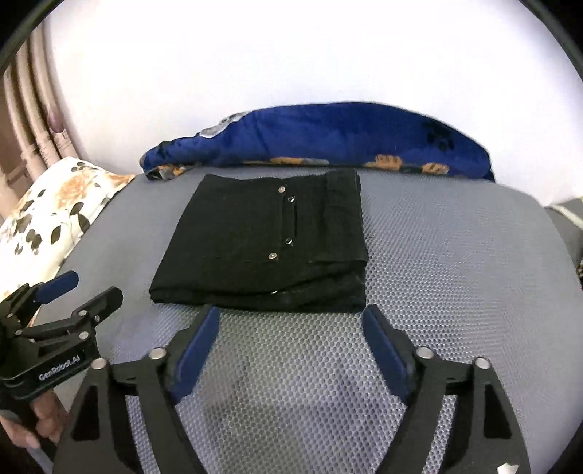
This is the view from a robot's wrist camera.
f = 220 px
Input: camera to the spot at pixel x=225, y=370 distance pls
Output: 19.5 centimeters
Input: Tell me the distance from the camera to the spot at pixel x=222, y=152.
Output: 40.9 centimeters
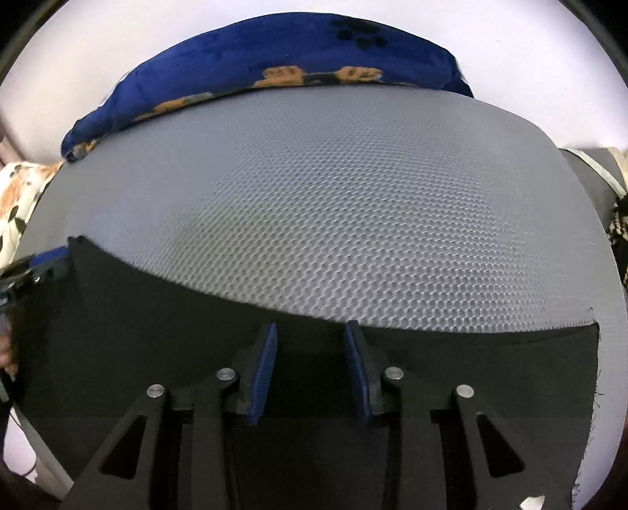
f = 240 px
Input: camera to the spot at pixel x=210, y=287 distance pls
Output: 14.3 centimeters
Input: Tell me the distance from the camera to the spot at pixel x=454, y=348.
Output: 11.1 centimeters
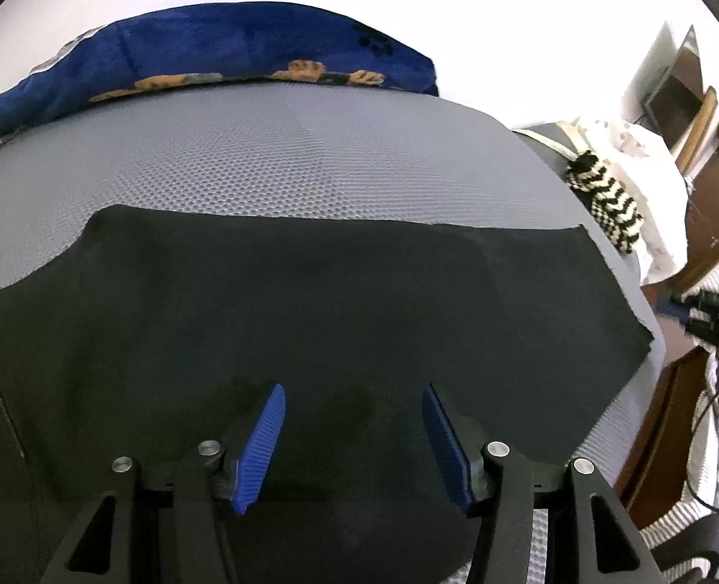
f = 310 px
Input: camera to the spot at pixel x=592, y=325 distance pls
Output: 24.2 centimeters
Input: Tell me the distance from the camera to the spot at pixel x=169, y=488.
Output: 5.7 centimeters
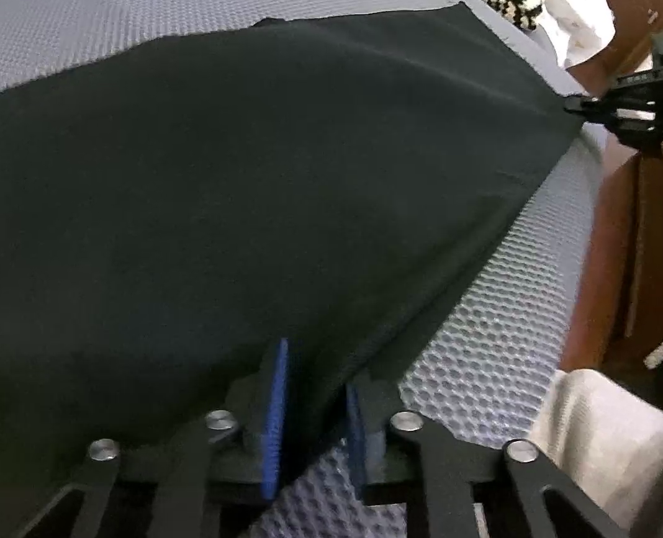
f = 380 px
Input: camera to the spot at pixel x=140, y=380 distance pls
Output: 10.5 centimeters
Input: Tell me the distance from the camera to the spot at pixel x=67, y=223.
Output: 11.6 centimeters
